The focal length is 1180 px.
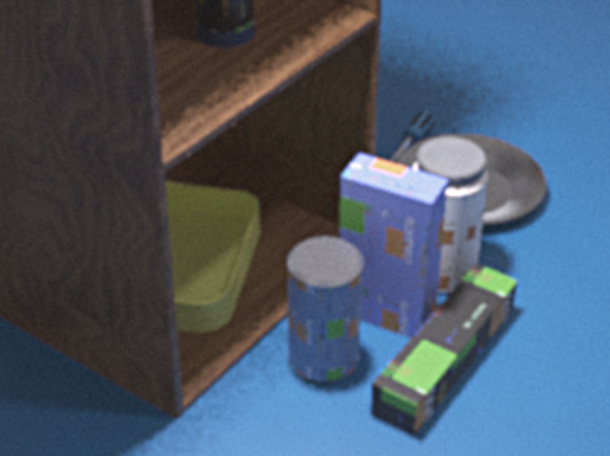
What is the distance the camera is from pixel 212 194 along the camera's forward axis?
125.0 cm

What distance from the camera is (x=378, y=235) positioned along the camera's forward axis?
1074 mm

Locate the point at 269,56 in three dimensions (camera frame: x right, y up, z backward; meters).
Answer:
(-0.030, 0.148, -1.015)

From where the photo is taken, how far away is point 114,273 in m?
0.993

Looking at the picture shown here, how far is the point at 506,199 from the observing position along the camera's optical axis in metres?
1.296

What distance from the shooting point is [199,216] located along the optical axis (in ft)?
4.134

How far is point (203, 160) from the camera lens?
133.5cm

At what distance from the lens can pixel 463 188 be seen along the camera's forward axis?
1.100 meters

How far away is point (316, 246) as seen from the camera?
104.6 centimetres

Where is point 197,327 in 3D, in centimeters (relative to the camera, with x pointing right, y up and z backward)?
(-10.1, -9.3, -112.3)

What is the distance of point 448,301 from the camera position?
1112mm

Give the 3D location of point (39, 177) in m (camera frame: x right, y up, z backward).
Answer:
(-0.219, 0.042, -0.986)
